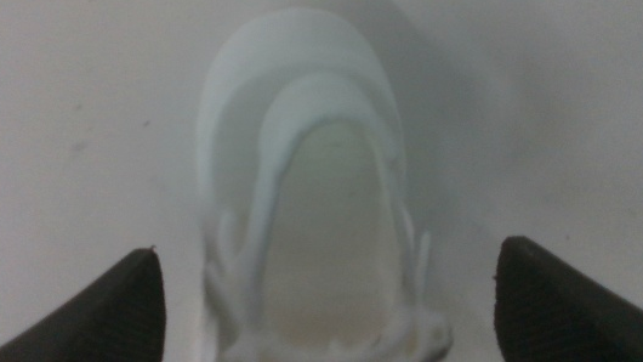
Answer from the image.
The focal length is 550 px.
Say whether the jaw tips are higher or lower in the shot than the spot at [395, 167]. lower
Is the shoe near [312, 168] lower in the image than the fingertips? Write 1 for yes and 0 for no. 0
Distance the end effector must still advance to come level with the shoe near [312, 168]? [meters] 0.023
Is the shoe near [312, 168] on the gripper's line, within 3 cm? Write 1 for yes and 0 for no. 1
